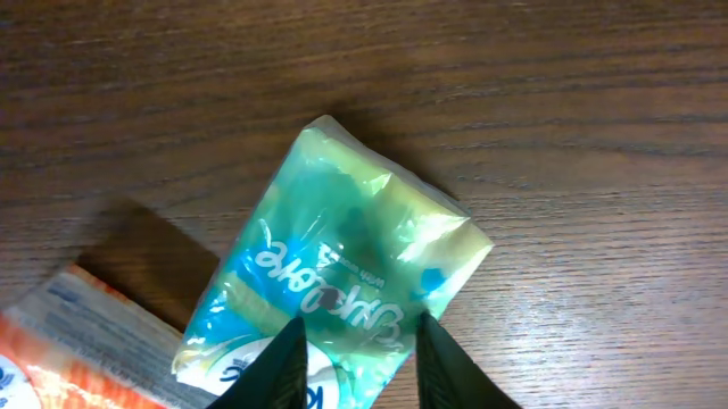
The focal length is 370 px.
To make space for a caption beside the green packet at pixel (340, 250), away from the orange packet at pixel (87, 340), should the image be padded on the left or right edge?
right

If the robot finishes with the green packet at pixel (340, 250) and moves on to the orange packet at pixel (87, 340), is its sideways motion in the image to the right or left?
left

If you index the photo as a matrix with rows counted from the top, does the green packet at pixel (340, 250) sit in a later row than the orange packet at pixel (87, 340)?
no

